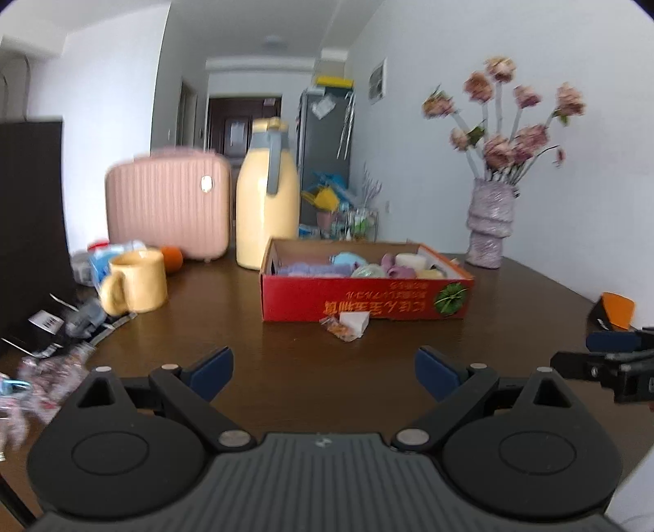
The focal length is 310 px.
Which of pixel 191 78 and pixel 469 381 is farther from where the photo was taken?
pixel 191 78

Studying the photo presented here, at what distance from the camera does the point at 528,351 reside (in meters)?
0.370

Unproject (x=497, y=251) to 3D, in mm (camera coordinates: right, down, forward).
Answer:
(475, -60, 751)

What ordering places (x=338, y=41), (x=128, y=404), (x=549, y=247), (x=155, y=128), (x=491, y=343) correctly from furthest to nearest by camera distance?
(x=338, y=41), (x=155, y=128), (x=549, y=247), (x=491, y=343), (x=128, y=404)

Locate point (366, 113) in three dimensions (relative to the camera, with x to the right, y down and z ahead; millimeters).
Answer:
(379, -1490, 2555)

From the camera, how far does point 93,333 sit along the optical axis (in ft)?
1.066

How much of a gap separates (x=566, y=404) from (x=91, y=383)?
0.463ft

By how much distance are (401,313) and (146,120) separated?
2.868 metres

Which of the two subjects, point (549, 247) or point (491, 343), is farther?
point (549, 247)

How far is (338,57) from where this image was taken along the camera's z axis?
3.222 metres

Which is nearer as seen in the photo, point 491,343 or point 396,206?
point 491,343

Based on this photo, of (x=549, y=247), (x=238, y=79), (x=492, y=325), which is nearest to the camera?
(x=492, y=325)

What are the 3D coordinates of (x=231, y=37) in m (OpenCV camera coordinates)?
(-1.190, -2.979, 2.875)

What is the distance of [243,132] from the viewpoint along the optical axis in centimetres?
439.3

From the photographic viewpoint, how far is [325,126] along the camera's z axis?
117.43 inches

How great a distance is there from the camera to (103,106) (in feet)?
6.633

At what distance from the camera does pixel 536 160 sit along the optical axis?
749mm

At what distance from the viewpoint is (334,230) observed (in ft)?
8.745

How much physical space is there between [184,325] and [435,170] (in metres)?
1.431

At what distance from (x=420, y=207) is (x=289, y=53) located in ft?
11.738

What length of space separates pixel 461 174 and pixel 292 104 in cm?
401.2

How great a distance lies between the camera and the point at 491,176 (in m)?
0.690

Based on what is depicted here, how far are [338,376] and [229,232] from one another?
0.449 meters
